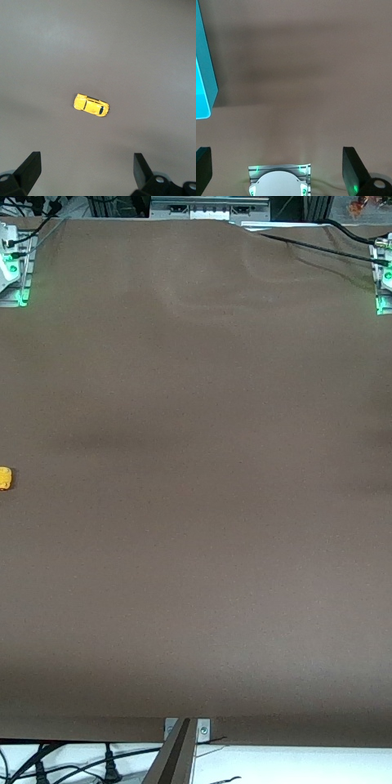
Question: Robot: what's my move to the bin located at (199, 50) in my own frame, on all axes?
Answer: left: 18.0 centimeters / up: 6.9 centimeters / forward: 29.6 centimeters

